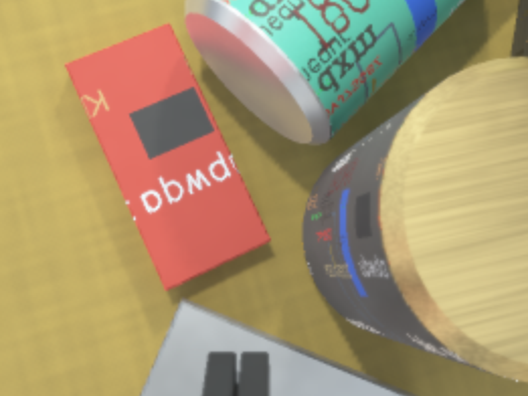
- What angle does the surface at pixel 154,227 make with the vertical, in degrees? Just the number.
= 90
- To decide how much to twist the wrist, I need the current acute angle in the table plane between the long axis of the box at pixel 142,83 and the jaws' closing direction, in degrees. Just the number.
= 65
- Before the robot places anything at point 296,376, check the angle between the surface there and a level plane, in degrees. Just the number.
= 0
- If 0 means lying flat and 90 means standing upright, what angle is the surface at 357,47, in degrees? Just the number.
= 36
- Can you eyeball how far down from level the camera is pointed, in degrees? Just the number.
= 81
